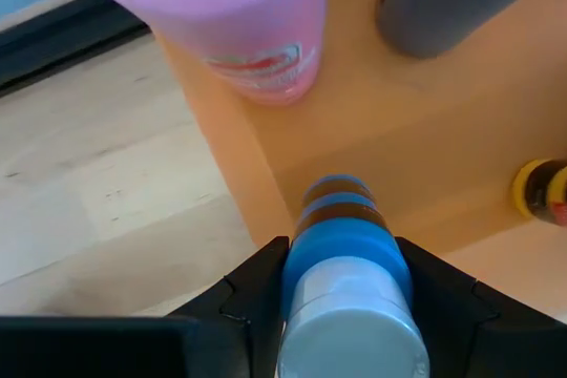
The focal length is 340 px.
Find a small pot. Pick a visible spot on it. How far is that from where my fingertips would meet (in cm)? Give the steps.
Where the fingertips would meet: at (337, 251), depth ~ 11.0 cm
Small pot: at (345, 284), depth ~ 6.9 cm
Ahead = object depth - fingertip depth = 6.9 - 11.0 = -4.1 cm
Right of the fingertips ~ -0.2 cm
Down from the fingertips ~ 0.0 cm
Total distance = sqrt(ahead**2 + right**2 + down**2) = sqrt((-4.1)**2 + (-0.2)**2 + 0.0**2) = 4.1 cm
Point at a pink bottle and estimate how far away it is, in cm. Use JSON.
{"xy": [250, 42], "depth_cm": 7.1}
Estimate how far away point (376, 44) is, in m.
0.18
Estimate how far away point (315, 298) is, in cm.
6.6
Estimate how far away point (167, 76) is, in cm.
19.0
